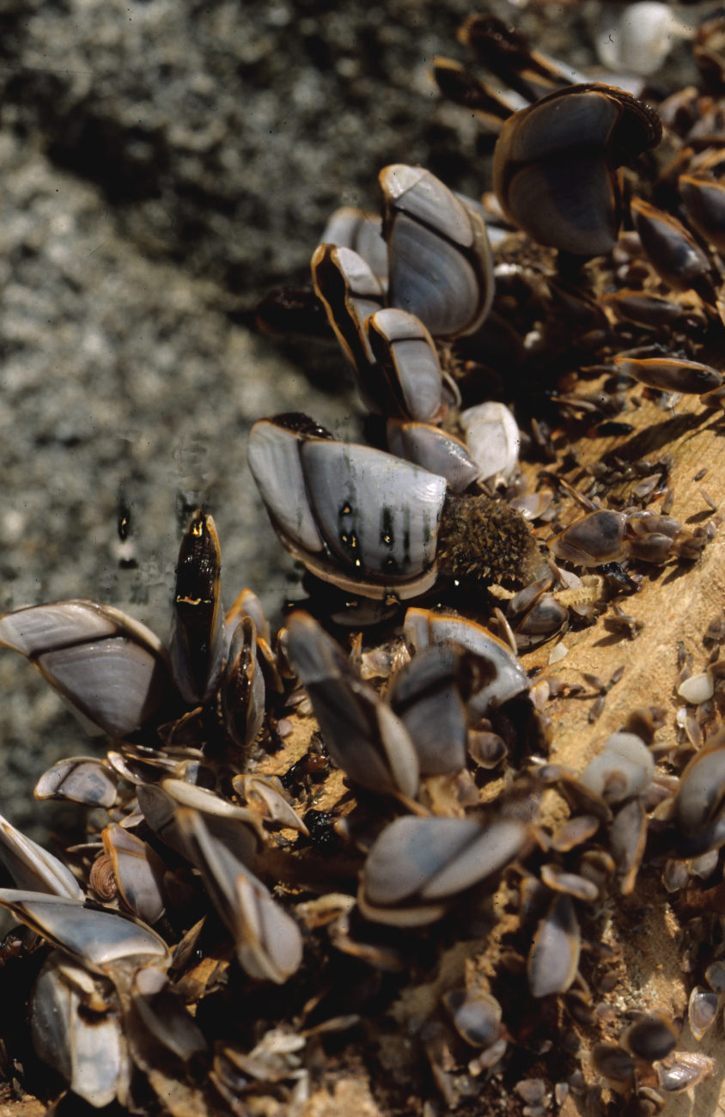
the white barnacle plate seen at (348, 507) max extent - 3cm
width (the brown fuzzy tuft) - 2cm
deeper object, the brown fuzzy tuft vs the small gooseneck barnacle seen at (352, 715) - The brown fuzzy tuft
